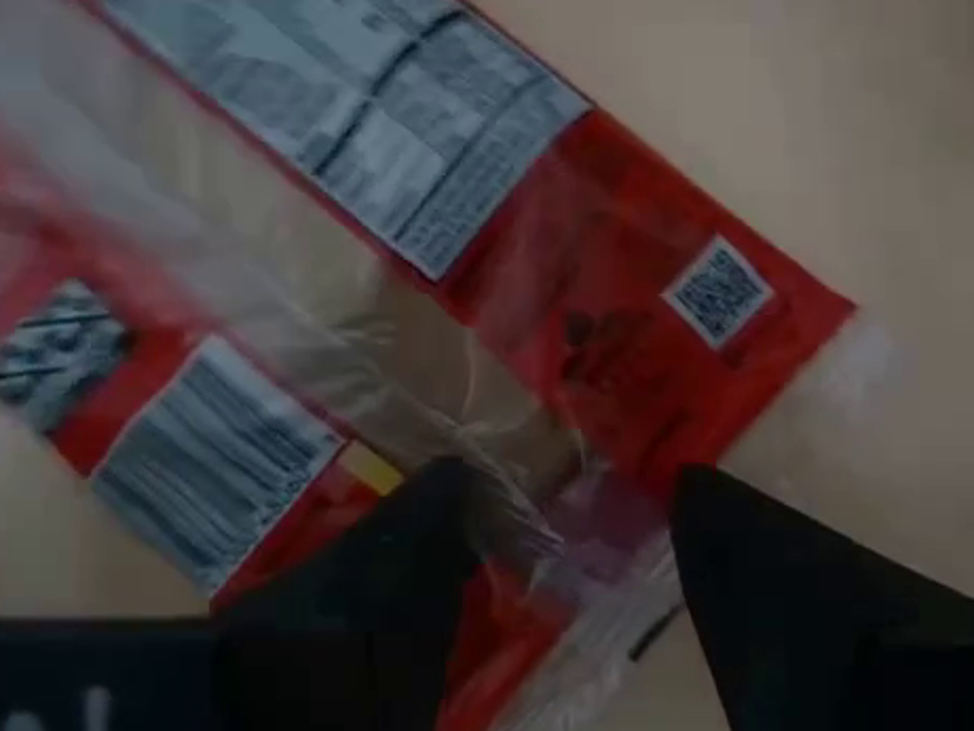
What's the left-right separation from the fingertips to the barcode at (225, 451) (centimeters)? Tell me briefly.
Measured sideways from the fingers, the position of the barcode at (225, 451) is 5.6 centimeters left.

